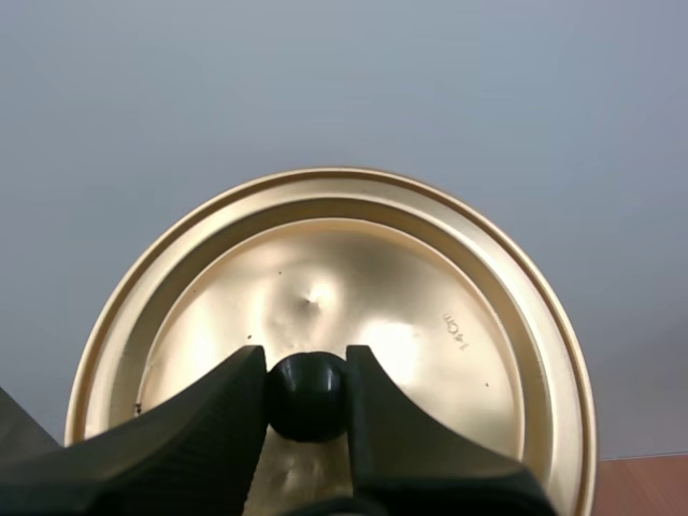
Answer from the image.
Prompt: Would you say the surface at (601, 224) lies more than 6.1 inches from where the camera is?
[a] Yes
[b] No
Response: a

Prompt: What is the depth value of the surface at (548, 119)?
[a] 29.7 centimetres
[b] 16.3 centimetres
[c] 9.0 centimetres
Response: a

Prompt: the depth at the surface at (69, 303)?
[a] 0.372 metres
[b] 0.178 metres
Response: a

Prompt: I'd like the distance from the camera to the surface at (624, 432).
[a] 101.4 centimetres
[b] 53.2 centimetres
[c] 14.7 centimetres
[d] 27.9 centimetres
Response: b

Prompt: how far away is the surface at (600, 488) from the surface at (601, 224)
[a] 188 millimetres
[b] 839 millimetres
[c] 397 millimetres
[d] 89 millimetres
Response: c

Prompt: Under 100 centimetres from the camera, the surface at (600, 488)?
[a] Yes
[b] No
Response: a

